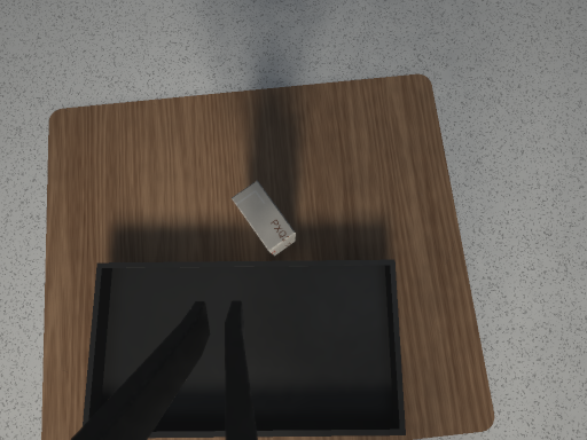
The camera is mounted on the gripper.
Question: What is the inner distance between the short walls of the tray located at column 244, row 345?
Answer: around 232 mm

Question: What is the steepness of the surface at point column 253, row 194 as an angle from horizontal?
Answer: around 0°

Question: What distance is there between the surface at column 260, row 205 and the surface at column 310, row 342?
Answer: around 123 mm

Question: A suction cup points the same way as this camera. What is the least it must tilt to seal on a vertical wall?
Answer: around 81°

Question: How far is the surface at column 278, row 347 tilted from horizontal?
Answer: around 0°

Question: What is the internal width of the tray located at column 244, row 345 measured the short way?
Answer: around 121 mm

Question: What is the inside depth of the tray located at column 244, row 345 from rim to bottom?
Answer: around 15 mm

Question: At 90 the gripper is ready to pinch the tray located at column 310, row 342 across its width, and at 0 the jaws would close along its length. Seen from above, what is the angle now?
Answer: around 0°

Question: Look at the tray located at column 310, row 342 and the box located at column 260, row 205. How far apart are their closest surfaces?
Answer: around 5 mm

